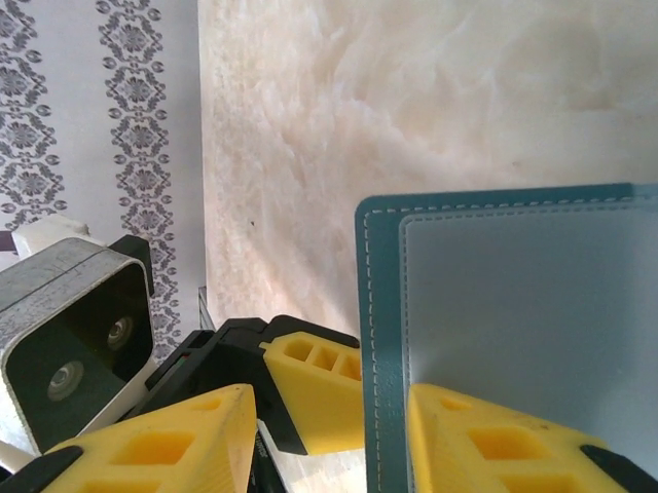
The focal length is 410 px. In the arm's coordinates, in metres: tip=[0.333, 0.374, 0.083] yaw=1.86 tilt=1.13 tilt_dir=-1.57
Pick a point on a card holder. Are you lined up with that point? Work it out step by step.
Card holder: pixel (504, 298)
Spot straight below the gripper: (369, 392)
Offset right in the image ≈ 0.018 m
Offset up in the image ≈ 0.026 m
Image right, in the arm's axes = (cos(yaw), sin(yaw)) = (cos(1.86), sin(1.86)) = (-0.285, 0.958)
Image up, in the arm's axes = (-sin(yaw), cos(yaw)) = (-0.958, -0.285)
Move = offset right × image right + offset up × image up = 0.018 × (-0.285, 0.958) + 0.026 × (-0.958, -0.285) = (-0.030, 0.010) m
New position = tip + move = (0.333, 0.374) + (-0.030, 0.010) = (0.303, 0.384) m
Length of the move = √((-0.030)² + 0.010²) = 0.032 m
Lined up (within 0.02 m)? 0.032 ≥ 0.02, so no
